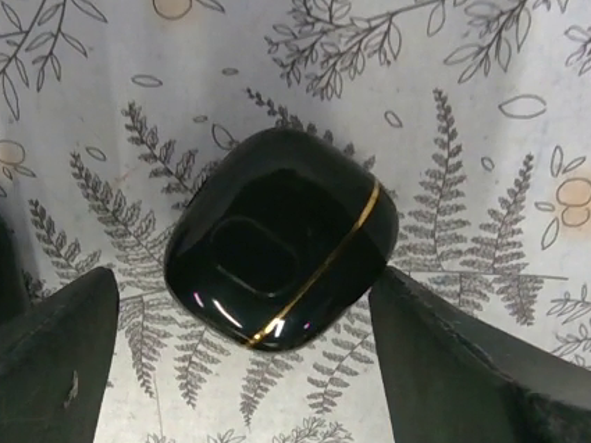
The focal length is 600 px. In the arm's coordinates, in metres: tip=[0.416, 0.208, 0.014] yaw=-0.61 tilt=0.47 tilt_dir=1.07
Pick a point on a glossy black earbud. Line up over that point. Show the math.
Glossy black earbud: pixel (282, 238)
Where the gripper would land: (243, 280)
Gap right in the image ≈ 0.010 m
Gap up in the image ≈ 0.018 m
Image right, in the arm's axes = (cos(yaw), sin(yaw)) = (cos(-0.61), sin(-0.61)) = (0.820, -0.573)
Image up, in the arm's axes = (-sin(yaw), cos(yaw)) = (0.573, 0.820)
Move = gap right × image right + gap up × image up = 0.010 × (0.820, -0.573) + 0.018 × (0.573, 0.820) = (0.019, 0.009) m
Goal = tip + move = (0.416, 0.208) + (0.019, 0.009) = (0.435, 0.217) m
Length of the move = √(0.019² + 0.009²) = 0.021 m
Lined up to begin with (within 0.02 m)? 0.021 ≥ 0.02, so no
